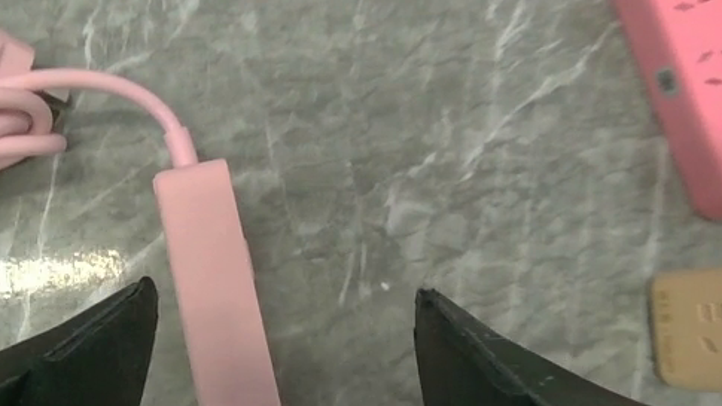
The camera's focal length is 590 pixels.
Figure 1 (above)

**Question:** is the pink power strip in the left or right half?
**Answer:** right

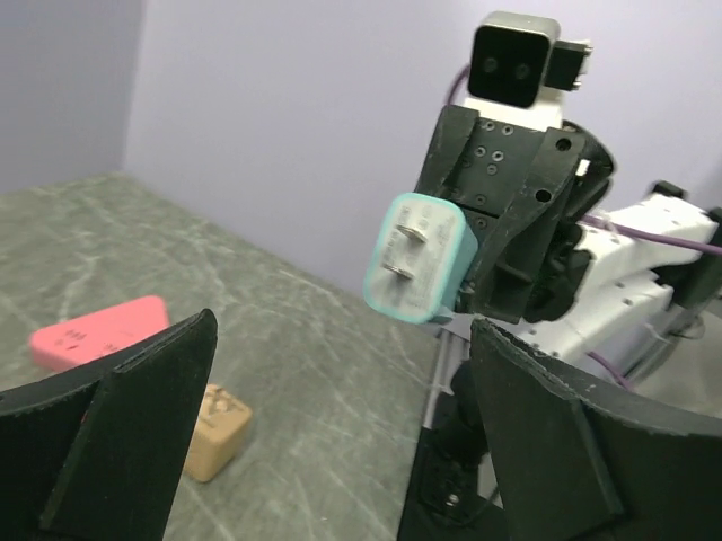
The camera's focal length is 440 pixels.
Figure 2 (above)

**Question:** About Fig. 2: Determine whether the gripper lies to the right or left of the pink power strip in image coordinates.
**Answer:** right

